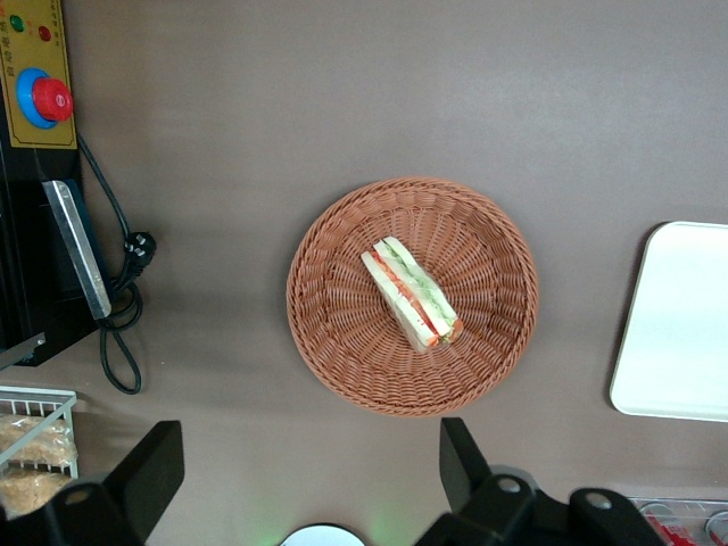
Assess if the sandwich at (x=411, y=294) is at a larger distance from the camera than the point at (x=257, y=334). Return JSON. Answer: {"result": false}
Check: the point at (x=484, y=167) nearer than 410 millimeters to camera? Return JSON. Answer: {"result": false}
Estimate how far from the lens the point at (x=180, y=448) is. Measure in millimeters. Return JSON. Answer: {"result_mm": 143}
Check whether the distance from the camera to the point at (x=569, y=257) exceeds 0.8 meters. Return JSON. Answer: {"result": false}
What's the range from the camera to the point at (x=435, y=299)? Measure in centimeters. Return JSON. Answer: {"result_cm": 45.8}
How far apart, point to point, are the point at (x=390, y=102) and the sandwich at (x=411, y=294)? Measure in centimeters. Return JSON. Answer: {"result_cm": 22.2}
